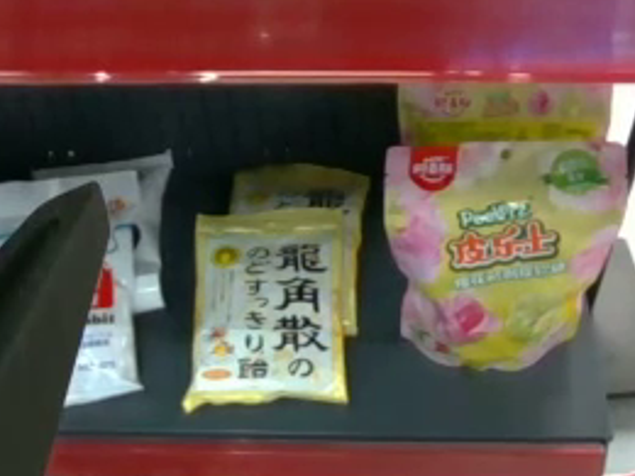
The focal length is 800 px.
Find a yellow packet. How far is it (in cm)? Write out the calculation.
Location: (267, 255)
Opposite edges: (197, 311), (339, 309)
Apparent size = sqrt((339 - 197)^2 + (311 - 309)^2) = 142 px
Physical size ≈ 12.2 cm
Distance from the camera = focal length * physical size / apparent size = 800 * 12.2 / 142 = 68.7 cm
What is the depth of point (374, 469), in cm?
65.0
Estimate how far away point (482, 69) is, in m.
0.312
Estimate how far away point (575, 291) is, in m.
0.637
